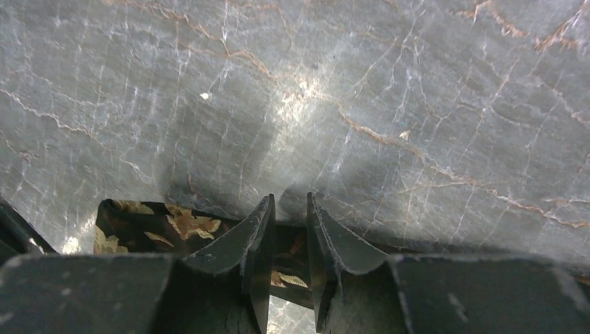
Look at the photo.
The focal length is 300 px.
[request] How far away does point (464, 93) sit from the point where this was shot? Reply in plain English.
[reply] From the lens, point (464, 93) is about 13.3 centimetres away.
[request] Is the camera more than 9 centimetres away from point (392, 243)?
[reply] yes
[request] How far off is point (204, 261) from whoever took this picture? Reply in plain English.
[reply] The estimated depth of point (204, 261) from the camera is 7.1 centimetres.
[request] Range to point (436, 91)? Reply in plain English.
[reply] The camera is separated from point (436, 91) by 13.6 centimetres.
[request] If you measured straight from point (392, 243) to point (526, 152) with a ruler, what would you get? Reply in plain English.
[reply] Between point (392, 243) and point (526, 152), the distance is 7.2 centimetres.
